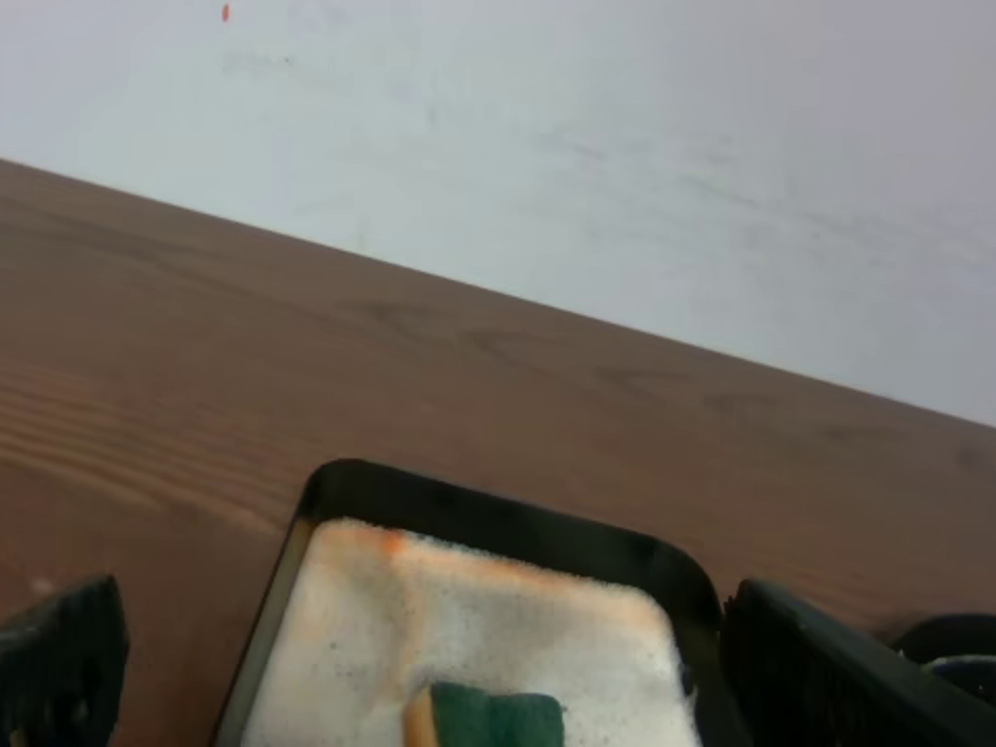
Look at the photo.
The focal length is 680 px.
Centering the claw on the green sponge located at (455, 716) means moving it 10 mm right and 132 mm down.
Measured against the claw, the foamy metal pan located at (364, 490) lies left.
The approach-axis offset between the TCP and the green sponge located at (455, 716) is 82 mm.
Along the gripper's pointing direction, the foamy metal pan located at (364, 490) lies ahead of the fingertips by 188 mm.
